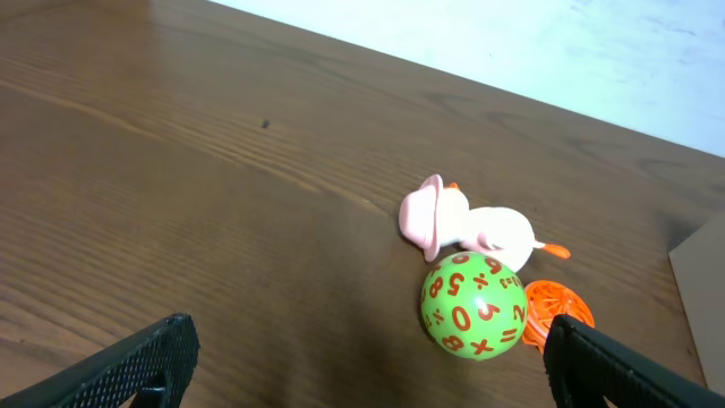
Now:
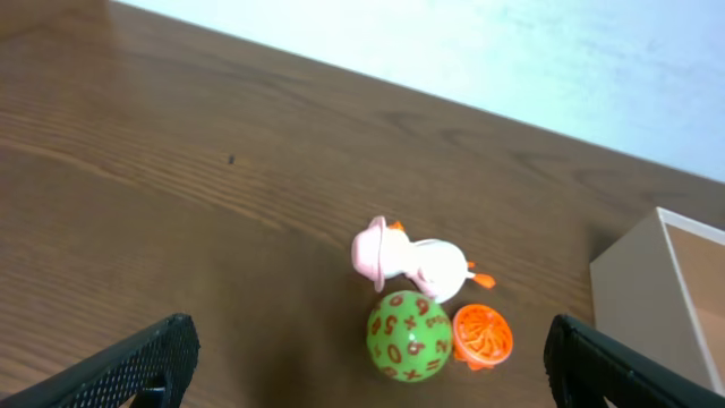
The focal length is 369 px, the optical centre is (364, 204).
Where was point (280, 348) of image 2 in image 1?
[317, 315]
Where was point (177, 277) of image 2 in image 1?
[202, 231]
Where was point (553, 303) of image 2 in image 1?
[632, 290]
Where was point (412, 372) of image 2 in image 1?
[483, 343]
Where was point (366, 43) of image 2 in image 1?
[407, 25]
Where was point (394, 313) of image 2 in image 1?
[460, 270]
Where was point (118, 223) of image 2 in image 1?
[141, 175]
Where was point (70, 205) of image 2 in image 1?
[93, 154]
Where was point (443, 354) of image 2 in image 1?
[520, 323]
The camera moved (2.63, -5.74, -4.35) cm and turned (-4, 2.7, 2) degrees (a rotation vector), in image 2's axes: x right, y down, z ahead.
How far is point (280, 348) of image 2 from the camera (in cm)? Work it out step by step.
In image 1: (317, 315)
Lens distortion: small
With the camera's turn undone = (317, 315) rotated by (4, -2.7, -2) degrees = (304, 290)
Disparity in y = 290 - 348 = -58 px
Pixels from centre = 290 - 204 = 86 px
Depth = (focal length * move down - pixels from centre * move ahead) / disparity = (369 * (-5.74) - 86 * (-4.35)) / (-58) = (-2118.06 - (-374.1)) / (-58) = -1743.96 / (-58) = 30.1 cm
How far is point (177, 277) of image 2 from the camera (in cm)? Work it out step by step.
In image 1: (202, 231)
Lens distortion: small
With the camera's turn undone = (202, 231) rotated by (4, -2.7, -2) degrees = (182, 212)
Disparity in y = 212 - 277 = -65 px
Pixels from centre = 212 - 204 = 8 px
Depth = (focal length * move down - pixels from centre * move ahead) / disparity = (369 * (-5.74) - 8 * (-4.35)) / (-65) = (-2118.06 - (-34.8)) / (-65) = -2083.26 / (-65) = 32.1 cm
